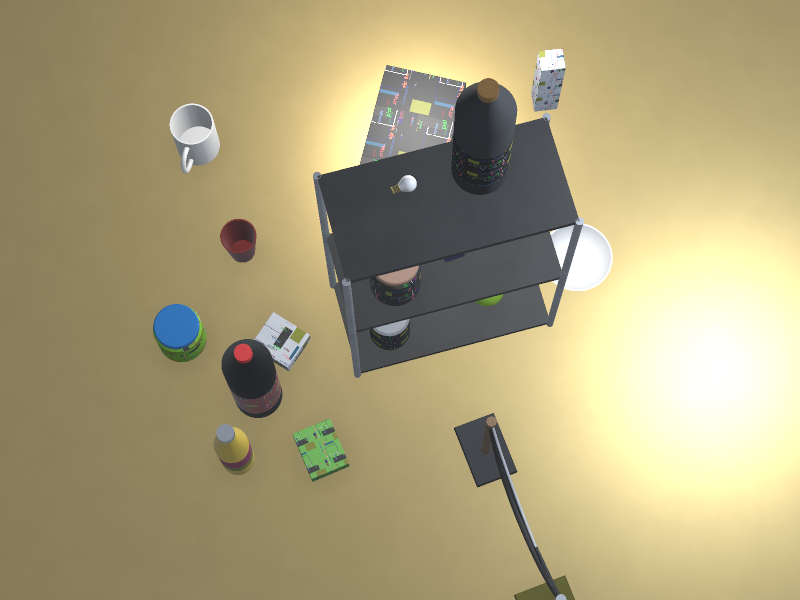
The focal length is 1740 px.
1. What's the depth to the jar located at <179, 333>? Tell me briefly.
About 10.2 ft from the camera.
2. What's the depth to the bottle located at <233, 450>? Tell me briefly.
About 9.8 ft from the camera.
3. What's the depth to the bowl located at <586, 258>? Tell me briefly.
About 10.6 ft from the camera.
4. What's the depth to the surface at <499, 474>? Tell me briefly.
About 10.2 ft from the camera.
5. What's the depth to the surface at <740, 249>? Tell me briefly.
About 10.7 ft from the camera.
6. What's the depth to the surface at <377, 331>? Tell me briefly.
About 10.1 ft from the camera.
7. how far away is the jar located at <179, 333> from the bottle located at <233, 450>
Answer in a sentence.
I'd say 0.9 ft.
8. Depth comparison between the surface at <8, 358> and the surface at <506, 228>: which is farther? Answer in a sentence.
My answer is the surface at <8, 358>.
